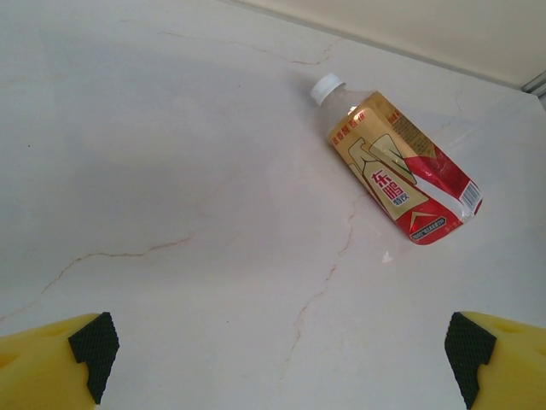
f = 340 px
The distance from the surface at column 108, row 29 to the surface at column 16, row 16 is 0.07 meters.
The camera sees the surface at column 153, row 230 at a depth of 0.24 meters.
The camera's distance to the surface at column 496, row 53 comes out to 0.55 meters.
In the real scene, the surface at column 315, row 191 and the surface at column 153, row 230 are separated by 0.14 meters, point to point.
